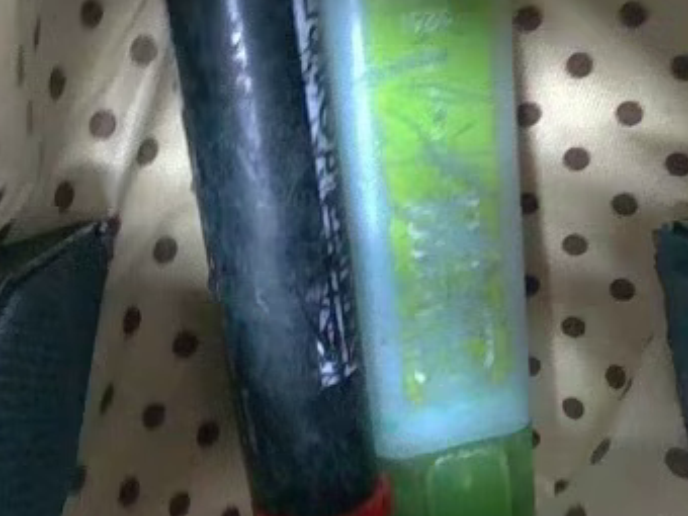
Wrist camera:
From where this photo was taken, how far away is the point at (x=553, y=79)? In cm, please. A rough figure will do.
11 cm
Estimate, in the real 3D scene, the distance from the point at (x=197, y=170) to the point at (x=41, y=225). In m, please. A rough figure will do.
0.02 m
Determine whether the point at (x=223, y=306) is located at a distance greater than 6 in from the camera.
no
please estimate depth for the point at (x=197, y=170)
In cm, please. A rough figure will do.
10 cm
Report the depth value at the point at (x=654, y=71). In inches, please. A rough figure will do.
4 in
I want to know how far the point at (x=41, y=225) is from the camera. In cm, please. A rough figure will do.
10 cm
